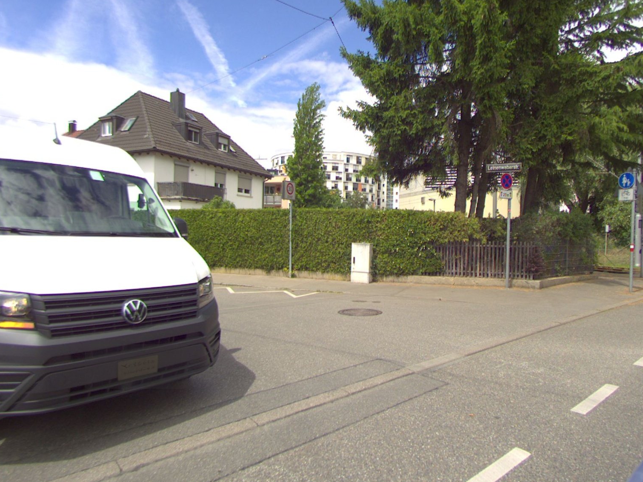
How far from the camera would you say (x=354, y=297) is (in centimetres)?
1000

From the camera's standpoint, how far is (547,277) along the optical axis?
1110 centimetres

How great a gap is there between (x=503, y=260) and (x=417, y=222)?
99.9 inches

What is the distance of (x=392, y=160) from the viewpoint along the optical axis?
1430 cm

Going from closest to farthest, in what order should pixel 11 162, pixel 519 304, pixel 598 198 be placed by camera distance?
pixel 11 162 < pixel 519 304 < pixel 598 198

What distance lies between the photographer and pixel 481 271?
11.7 meters

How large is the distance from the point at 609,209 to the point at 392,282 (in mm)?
35470

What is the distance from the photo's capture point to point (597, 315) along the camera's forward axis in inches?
303

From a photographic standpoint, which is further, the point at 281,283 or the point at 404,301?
the point at 281,283

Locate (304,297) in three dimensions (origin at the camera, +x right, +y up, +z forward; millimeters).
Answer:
(-387, -1286, 10096)

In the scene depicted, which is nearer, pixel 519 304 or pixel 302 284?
pixel 519 304

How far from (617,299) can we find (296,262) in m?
9.00

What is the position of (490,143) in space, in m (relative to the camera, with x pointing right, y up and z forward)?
(4.67, 2.59, 11.48)

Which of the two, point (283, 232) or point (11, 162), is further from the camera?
point (283, 232)

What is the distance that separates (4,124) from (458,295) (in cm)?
887

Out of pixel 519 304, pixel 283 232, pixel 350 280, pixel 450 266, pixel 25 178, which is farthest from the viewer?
pixel 283 232

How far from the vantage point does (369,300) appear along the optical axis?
30.4 ft

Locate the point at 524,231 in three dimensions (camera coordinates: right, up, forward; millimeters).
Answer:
(5506, 252, 11345)

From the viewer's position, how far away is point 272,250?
48.2 feet

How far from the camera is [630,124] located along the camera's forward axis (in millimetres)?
11845

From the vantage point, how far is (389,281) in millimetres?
12519

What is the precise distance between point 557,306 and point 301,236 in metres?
8.07

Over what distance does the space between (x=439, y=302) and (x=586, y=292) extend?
416cm
